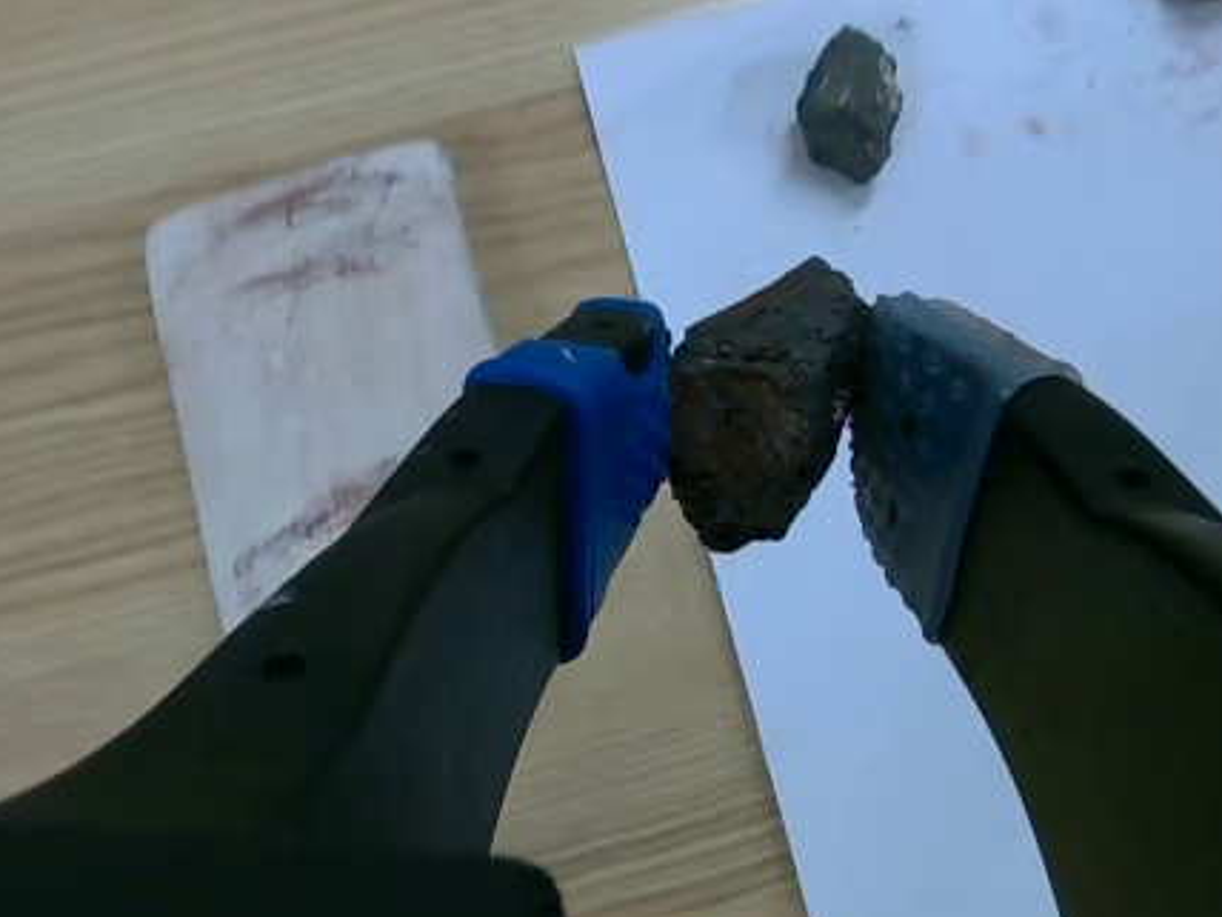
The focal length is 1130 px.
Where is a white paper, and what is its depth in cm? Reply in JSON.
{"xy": [1197, 289], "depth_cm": 22.3}
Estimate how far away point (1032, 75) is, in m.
0.23
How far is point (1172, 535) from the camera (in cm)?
9.1
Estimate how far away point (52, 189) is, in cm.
23.0
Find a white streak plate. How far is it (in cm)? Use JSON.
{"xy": [318, 361], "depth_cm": 21.2}
